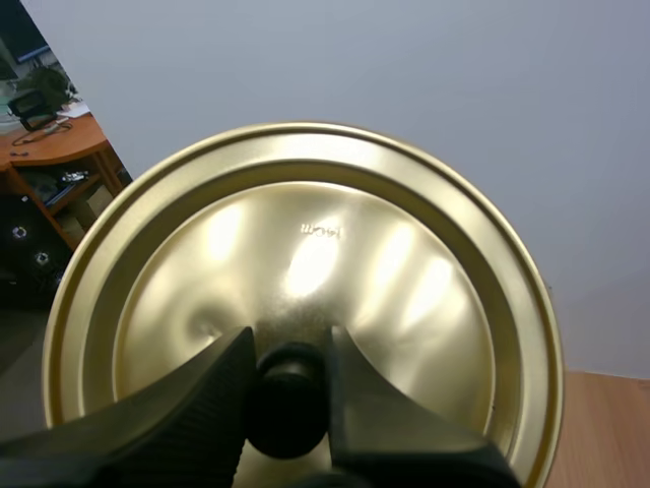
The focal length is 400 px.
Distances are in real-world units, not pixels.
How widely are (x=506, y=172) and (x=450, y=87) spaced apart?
10.3cm

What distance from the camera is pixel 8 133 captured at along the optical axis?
86.82 inches

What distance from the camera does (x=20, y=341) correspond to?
194.1cm

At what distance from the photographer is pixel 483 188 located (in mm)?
404

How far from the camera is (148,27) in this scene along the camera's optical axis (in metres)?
0.379

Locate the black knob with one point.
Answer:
[289,406]

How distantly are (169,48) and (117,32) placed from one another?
0.182 ft

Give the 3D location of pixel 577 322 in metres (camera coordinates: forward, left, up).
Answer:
(0.504, -0.316, -0.103)

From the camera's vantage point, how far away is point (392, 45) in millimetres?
335

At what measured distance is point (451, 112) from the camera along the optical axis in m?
0.361

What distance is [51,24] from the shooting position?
1.312 ft

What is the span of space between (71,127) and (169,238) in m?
2.705

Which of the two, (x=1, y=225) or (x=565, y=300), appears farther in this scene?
(x=1, y=225)

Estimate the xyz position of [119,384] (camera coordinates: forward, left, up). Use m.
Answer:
(0.151, 0.082, -0.055)

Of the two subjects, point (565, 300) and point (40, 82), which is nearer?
point (565, 300)

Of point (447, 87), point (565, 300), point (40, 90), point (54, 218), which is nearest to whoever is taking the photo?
point (447, 87)

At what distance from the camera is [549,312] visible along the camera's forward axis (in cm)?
13.9

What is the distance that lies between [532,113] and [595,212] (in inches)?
5.18
